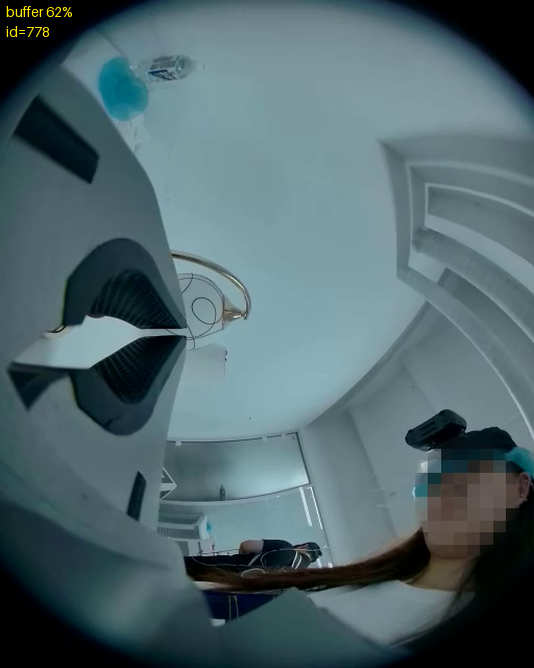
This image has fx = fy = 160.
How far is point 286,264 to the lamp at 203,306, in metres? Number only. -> 0.470
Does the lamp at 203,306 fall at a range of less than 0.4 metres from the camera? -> Yep
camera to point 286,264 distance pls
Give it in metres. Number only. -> 0.591
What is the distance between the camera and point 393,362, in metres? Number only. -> 1.693
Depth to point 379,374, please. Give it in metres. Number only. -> 1.865
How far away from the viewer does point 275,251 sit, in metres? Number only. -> 0.549
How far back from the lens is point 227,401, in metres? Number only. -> 1.264
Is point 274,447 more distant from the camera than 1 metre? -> Yep
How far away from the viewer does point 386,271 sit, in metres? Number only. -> 0.672
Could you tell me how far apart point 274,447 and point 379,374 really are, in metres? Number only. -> 1.909
